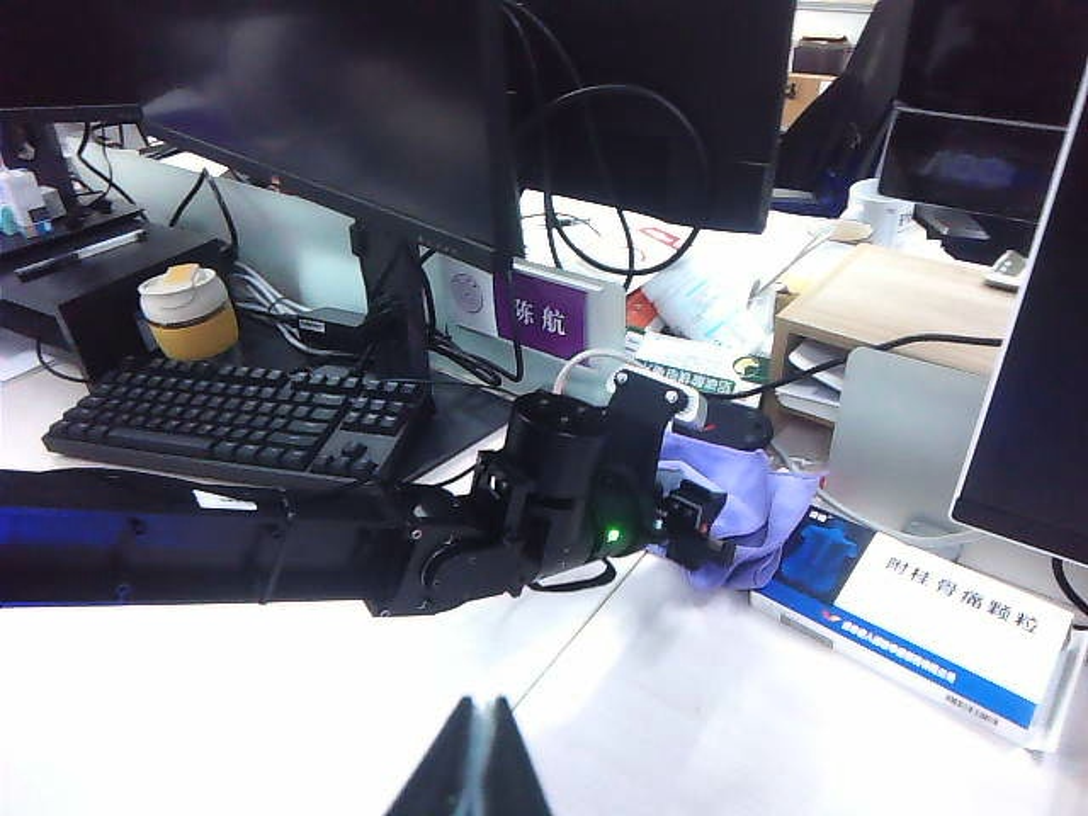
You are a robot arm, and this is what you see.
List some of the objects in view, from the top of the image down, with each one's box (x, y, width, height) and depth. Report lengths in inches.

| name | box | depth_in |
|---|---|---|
| black computer monitor | [508, 0, 288, 231] | 24.6 |
| black computer monitor | [881, 0, 207, 224] | 23.5 |
| black computer monitor | [952, 78, 136, 488] | 14.7 |
| white mug | [842, 178, 73, 70] | 38.9 |
| yellow white cup | [138, 264, 100, 96] | 31.6 |
| purple name plate | [493, 270, 95, 89] | 28.8 |
| black keyboard | [44, 359, 390, 131] | 28.7 |
| cardboard box | [750, 507, 338, 244] | 19.6 |

